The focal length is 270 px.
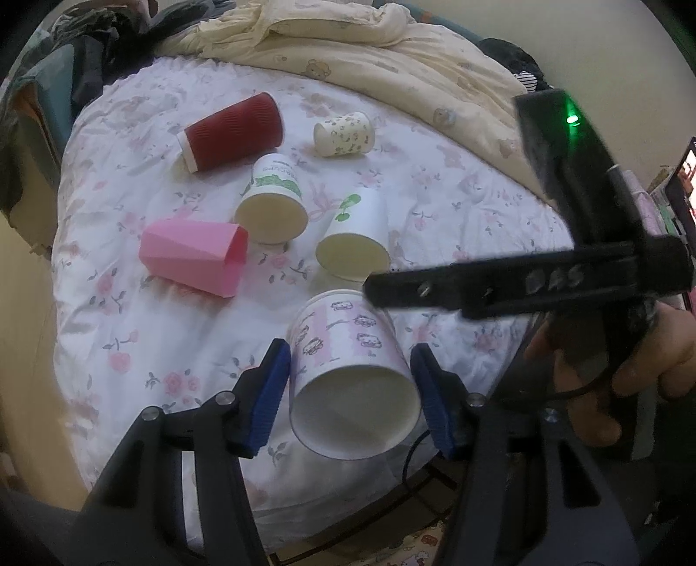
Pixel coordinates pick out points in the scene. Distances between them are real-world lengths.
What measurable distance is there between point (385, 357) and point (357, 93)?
0.551 meters

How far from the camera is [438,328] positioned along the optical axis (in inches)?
10.33

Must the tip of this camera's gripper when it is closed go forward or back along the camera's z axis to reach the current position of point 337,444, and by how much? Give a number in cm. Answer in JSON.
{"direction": "back", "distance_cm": 3.4}

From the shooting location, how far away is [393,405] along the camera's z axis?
0.320 ft

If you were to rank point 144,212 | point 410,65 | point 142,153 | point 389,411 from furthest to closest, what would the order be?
point 410,65 → point 142,153 → point 144,212 → point 389,411

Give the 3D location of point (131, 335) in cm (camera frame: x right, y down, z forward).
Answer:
(-20.0, 5.1, 18.1)

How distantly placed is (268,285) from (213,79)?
503mm

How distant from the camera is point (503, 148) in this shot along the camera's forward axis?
1.402ft

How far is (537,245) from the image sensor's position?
0.361m

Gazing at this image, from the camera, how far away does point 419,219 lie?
342 mm

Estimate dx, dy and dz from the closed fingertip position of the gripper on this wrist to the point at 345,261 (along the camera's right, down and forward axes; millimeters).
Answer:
(-4, -52, 127)

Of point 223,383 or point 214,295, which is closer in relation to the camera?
point 223,383

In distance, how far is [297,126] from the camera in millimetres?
381

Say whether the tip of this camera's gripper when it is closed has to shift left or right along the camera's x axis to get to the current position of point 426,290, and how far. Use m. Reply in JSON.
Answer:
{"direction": "right", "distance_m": 0.032}

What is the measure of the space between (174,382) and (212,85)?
0.544 metres

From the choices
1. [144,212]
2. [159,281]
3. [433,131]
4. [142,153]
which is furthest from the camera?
[433,131]

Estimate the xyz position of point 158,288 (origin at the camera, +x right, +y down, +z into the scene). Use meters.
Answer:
(-0.184, 0.008, 0.211)

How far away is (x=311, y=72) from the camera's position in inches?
17.40

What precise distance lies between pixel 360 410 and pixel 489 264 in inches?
2.89

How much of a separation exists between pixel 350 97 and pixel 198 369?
51.7 centimetres

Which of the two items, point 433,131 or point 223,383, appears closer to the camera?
point 223,383

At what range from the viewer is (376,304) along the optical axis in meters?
0.132

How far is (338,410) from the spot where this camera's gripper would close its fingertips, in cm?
3.8

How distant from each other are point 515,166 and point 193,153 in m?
0.555

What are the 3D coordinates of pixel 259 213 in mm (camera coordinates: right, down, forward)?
(-84, -62, 235)

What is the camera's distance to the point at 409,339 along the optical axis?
25.1 centimetres
